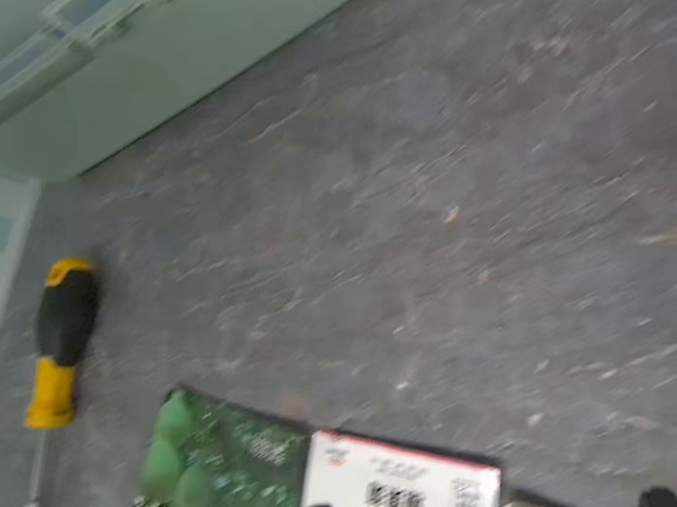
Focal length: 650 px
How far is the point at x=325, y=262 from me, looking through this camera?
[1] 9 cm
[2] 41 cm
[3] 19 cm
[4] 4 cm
2
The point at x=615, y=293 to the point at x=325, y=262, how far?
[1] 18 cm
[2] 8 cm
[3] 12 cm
1
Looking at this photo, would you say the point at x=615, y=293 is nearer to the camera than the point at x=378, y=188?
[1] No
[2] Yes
2
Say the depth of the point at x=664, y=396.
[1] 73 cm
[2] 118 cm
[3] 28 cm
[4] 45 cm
3
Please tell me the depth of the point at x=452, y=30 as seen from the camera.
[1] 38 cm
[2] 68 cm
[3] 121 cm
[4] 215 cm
1
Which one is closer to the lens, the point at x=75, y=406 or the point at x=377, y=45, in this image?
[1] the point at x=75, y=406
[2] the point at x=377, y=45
2
